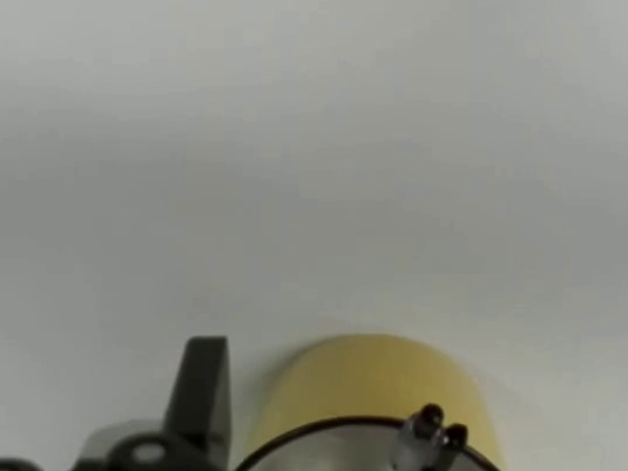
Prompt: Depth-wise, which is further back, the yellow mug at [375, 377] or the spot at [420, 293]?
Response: The spot at [420, 293]

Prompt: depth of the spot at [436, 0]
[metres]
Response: 0.267 metres

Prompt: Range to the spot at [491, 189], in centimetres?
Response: 28.0 centimetres

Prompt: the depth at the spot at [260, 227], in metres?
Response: 0.290 metres

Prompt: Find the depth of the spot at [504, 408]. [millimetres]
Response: 299 millimetres

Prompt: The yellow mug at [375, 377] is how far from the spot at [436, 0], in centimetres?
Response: 11.6 centimetres

